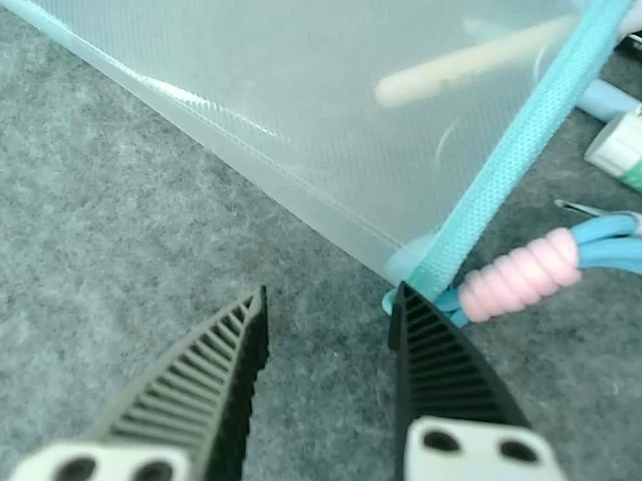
Work out whether the surface at (423, 432) or the pink zipper bead located at (527, 276) is the more distant one. the pink zipper bead located at (527, 276)
